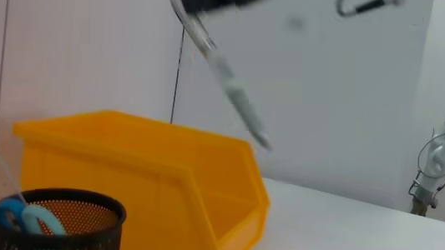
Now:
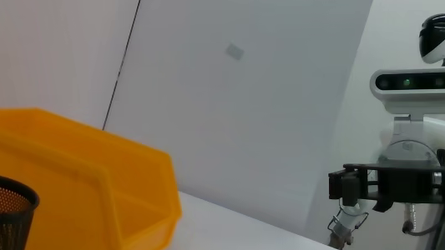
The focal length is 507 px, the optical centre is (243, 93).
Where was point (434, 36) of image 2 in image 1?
out of view
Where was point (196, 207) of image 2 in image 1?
[279, 191]
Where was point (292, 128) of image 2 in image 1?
[370, 96]
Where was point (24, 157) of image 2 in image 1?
[101, 165]
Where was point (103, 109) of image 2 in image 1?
[168, 101]
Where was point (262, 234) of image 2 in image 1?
[354, 213]
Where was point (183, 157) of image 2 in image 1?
[256, 141]
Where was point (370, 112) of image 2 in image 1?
[438, 67]
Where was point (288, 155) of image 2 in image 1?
[369, 125]
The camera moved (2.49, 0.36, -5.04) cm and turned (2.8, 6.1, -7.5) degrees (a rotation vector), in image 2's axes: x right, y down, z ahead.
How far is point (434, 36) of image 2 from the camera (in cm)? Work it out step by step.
Match in image 1: out of view, so can't triangulate
Depth ≈ 210.8 cm
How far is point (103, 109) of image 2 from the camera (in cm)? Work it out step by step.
Match in image 1: (168, 101)
Lens distortion: small
Without the rotation = (168, 101) rotated by (-2.8, -6.1, 7.5) degrees = (110, 113)
Shift in x = 110 - 103 = 7 px, too small to triangulate
Depth ≈ 92.5 cm
